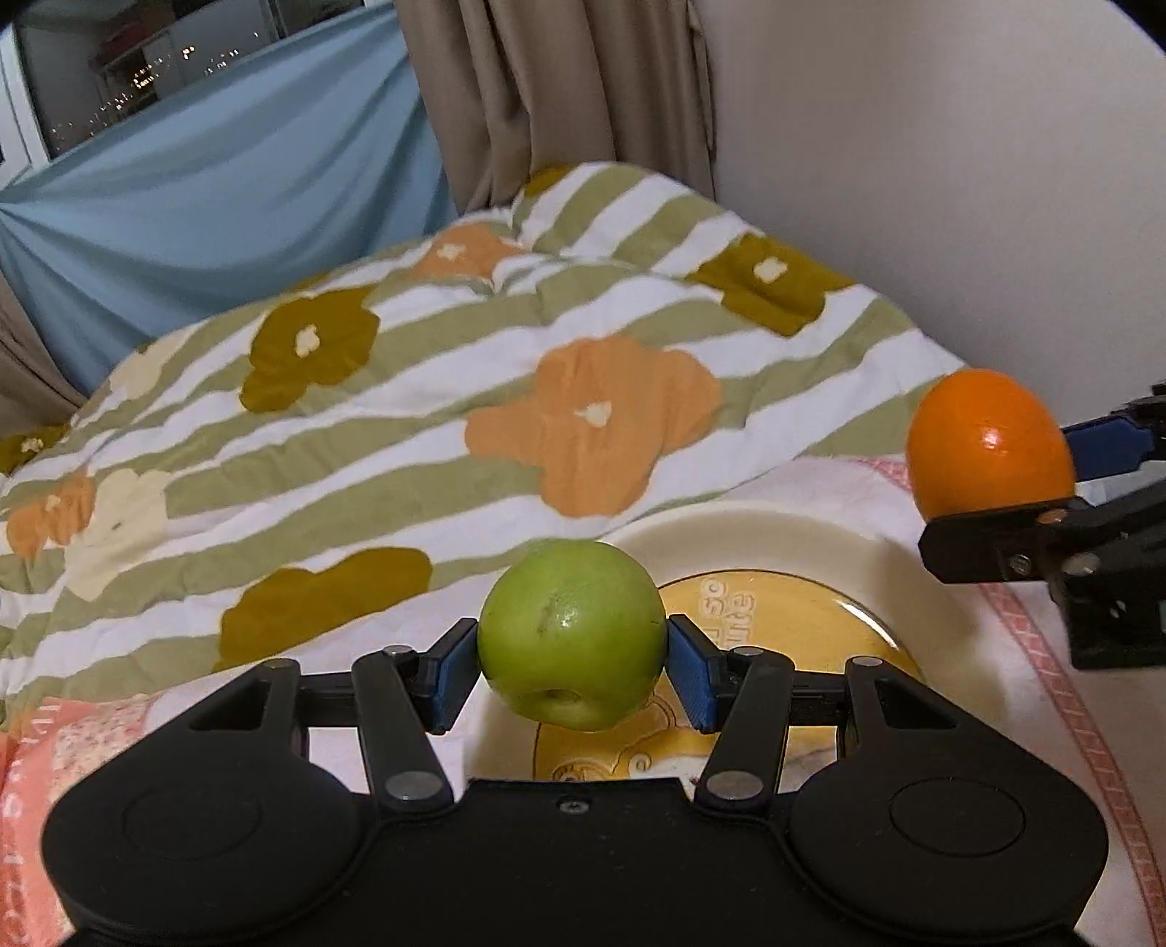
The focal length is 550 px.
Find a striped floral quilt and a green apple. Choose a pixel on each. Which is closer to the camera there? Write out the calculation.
Striped floral quilt: pixel (597, 353), depth ≈ 63.9 cm
Green apple: pixel (573, 632), depth ≈ 12.4 cm
Comparison: 12.4 < 63.9
Closer to the camera: green apple
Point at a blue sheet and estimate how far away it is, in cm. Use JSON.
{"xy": [297, 162], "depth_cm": 95.3}
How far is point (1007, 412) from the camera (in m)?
0.111
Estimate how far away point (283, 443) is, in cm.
62.5
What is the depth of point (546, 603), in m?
0.128
